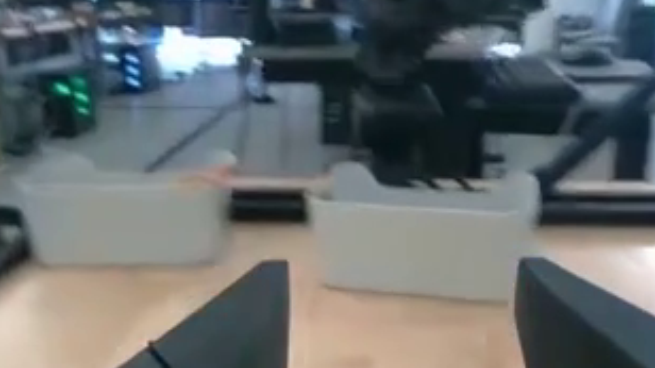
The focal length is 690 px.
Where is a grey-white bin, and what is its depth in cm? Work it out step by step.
Location: (411, 241)
Opposite edges: (314, 227), (533, 239)
Size in pixels = √((533 - 314)² + (239 - 227)²) = 219 px
Real size ≈ 17.9 cm
Distance = focal length · real size / size in pixels = 690 · 17.9 / 219 = 56.4 cm
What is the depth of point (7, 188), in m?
3.763
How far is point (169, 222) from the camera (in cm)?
64.1
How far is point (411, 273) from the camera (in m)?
0.578
